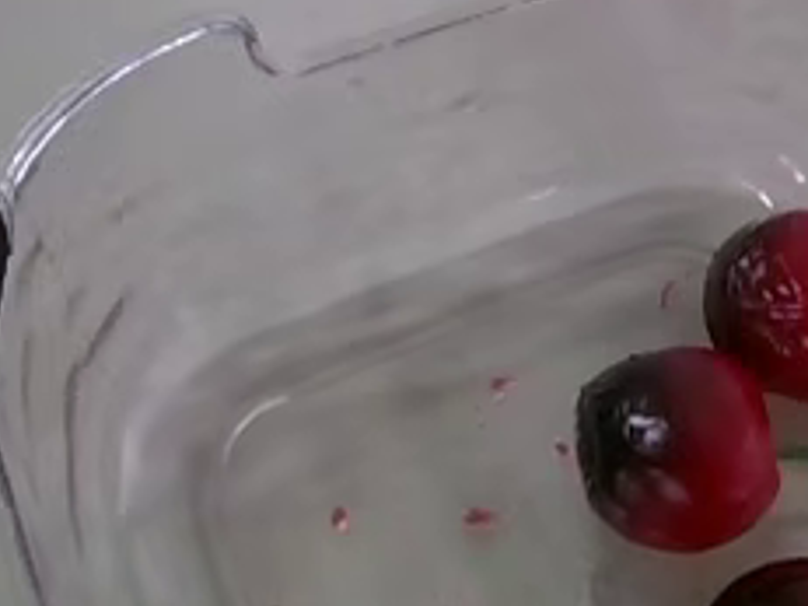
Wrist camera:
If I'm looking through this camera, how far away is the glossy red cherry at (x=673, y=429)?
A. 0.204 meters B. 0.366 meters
A
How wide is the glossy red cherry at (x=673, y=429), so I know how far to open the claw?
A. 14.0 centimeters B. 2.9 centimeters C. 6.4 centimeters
B
